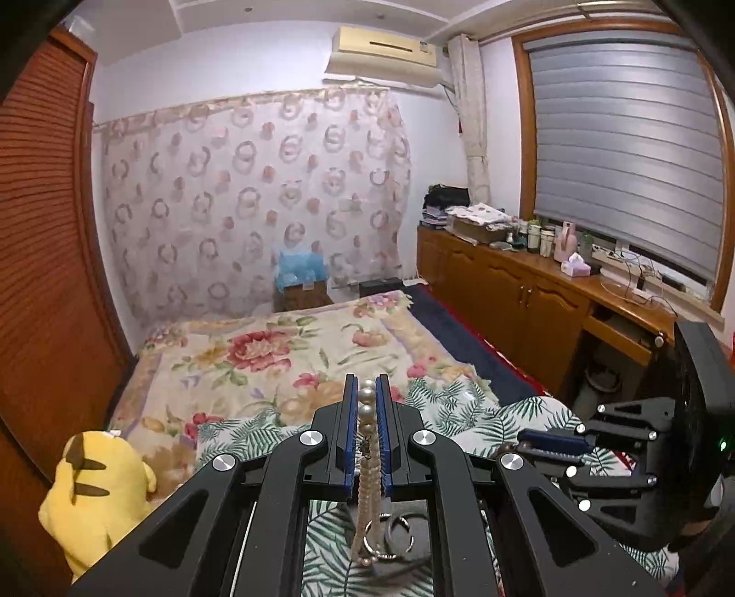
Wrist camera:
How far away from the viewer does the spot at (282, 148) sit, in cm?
162.7 cm
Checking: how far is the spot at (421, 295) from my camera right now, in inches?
58.7 in
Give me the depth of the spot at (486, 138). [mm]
1739 mm
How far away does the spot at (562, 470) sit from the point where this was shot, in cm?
12.5 cm
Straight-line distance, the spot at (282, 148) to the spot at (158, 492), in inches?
77.1 in
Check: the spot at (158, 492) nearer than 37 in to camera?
yep
